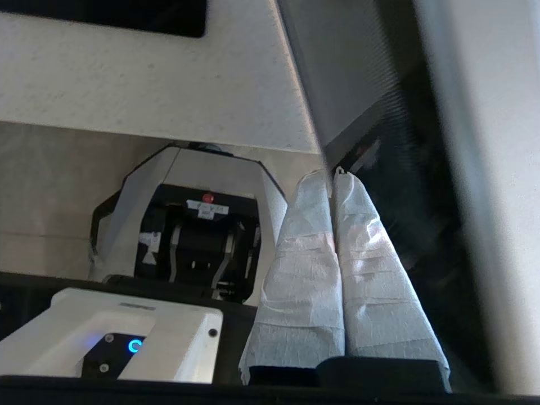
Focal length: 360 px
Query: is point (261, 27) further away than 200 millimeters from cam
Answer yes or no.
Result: yes
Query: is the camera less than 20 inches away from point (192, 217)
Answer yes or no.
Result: no
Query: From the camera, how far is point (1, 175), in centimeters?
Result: 131.4 centimeters
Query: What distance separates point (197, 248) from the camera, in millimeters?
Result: 1060 millimeters
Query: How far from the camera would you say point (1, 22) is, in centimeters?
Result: 34.5 centimeters
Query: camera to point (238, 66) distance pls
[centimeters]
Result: 35.7 centimeters
